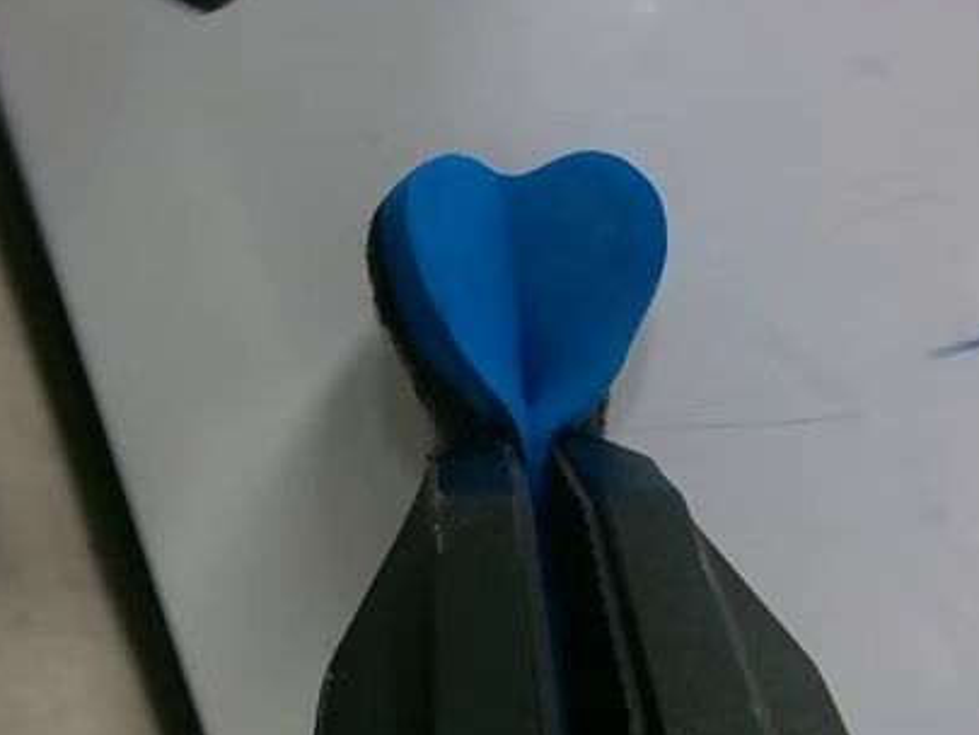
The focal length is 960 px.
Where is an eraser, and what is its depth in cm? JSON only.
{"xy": [530, 264], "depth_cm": 10.8}
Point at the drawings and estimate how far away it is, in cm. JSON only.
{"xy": [970, 346], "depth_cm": 11.0}
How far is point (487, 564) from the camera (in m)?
0.07
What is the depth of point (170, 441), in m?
0.13
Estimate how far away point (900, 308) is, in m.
0.11
